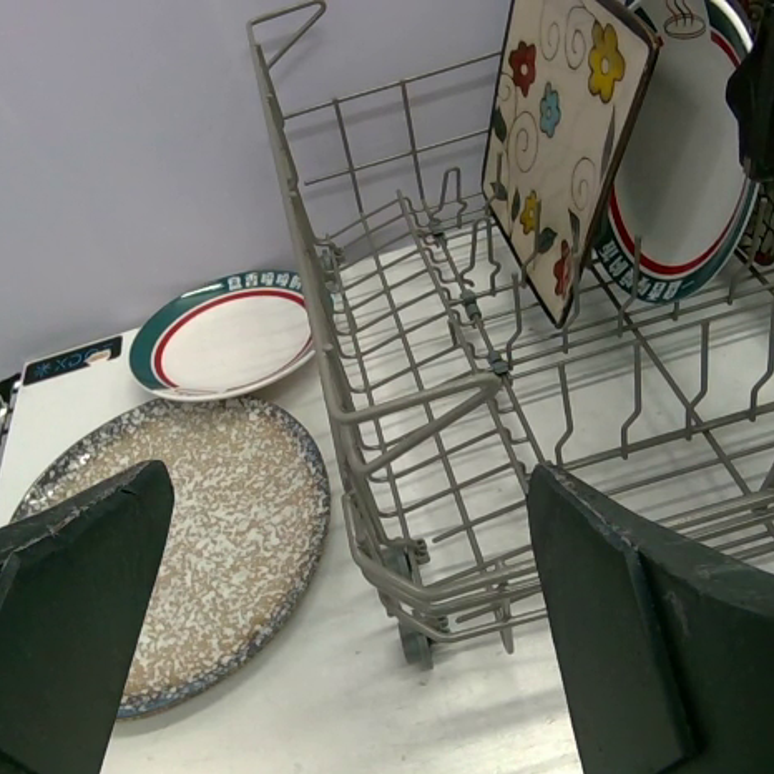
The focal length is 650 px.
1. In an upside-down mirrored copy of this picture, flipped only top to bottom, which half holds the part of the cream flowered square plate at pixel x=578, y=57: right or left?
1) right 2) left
1) right
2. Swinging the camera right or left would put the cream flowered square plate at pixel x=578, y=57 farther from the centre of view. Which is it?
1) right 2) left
2) left
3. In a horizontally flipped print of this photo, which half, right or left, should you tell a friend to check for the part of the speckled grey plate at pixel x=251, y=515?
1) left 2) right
2) right
